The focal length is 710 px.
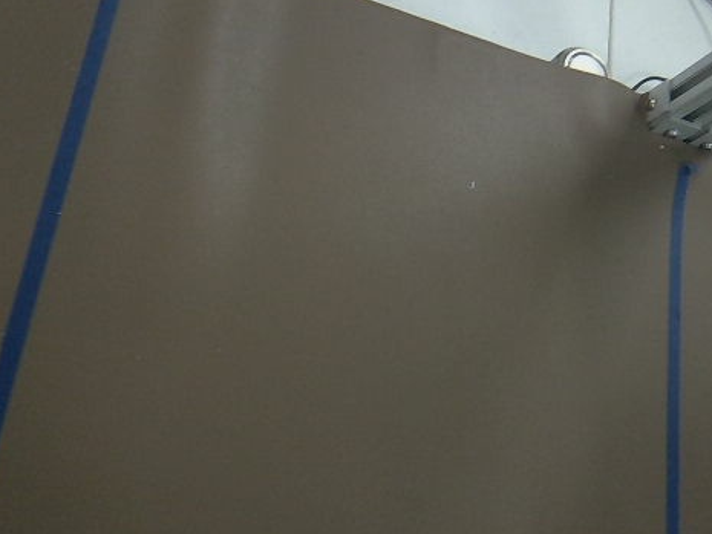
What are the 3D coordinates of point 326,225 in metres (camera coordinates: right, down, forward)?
(-0.017, -0.024, 0.421)

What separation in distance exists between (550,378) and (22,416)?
0.981ft

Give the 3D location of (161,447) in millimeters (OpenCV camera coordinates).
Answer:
(-99, 92, 365)

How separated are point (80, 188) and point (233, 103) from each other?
100 mm

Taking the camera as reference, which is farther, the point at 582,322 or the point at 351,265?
the point at 582,322

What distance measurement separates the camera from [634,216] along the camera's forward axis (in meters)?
0.492

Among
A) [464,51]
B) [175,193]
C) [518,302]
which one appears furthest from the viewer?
[464,51]

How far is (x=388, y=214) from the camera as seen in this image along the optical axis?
43.5 centimetres

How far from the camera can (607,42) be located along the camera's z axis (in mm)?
669

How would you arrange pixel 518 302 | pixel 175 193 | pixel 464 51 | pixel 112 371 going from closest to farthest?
pixel 112 371
pixel 175 193
pixel 518 302
pixel 464 51

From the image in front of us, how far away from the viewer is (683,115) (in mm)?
489

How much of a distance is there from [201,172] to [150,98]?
0.050 metres

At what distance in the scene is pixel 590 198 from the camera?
0.484 meters

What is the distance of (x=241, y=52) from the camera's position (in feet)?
1.416

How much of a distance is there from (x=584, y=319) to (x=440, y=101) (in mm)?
171

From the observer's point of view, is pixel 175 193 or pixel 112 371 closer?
pixel 112 371

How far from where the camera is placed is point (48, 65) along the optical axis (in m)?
0.395

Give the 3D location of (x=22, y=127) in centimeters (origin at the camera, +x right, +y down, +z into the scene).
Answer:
(-17.6, -7.4, 38.3)

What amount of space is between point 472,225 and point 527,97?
108mm

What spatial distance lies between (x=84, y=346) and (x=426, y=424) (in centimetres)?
19.1

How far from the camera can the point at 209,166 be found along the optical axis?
0.408 m

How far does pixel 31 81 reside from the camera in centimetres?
39.1
